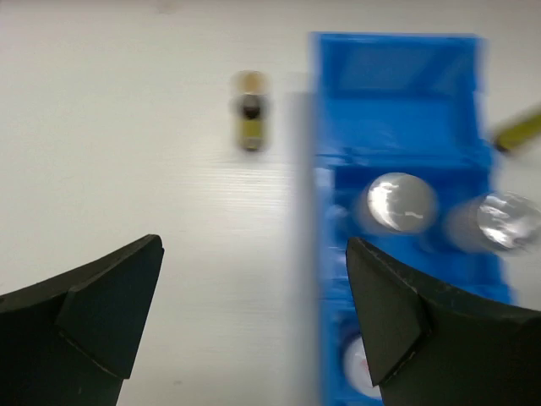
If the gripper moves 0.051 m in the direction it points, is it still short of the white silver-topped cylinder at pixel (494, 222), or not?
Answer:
yes
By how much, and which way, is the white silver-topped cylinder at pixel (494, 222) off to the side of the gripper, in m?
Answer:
0.222 m right
